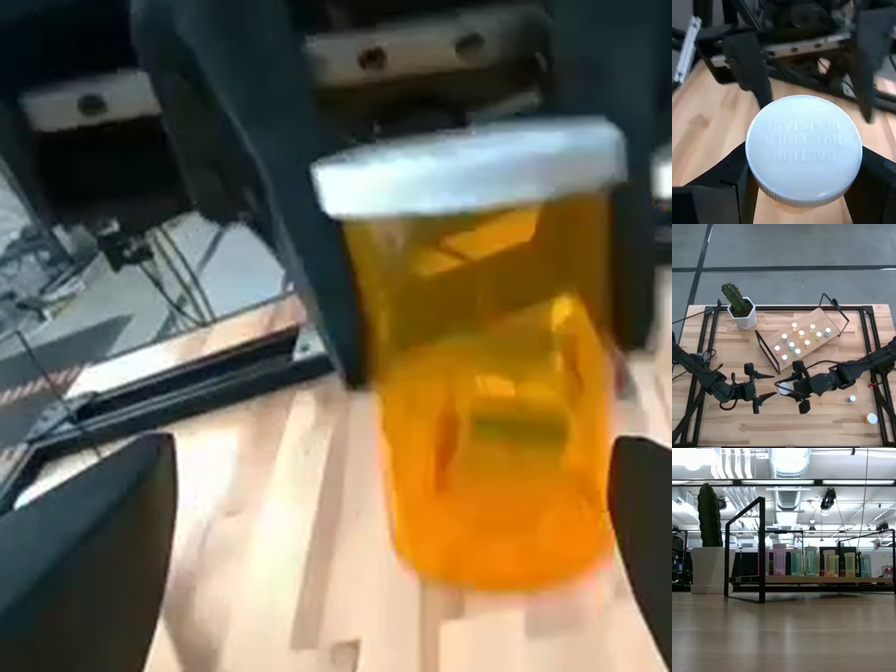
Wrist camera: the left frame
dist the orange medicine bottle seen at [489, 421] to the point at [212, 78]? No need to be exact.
3 inches

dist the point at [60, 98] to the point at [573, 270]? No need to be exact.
4 inches

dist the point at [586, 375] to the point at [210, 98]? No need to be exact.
3 inches

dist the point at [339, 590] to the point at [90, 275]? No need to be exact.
161 inches

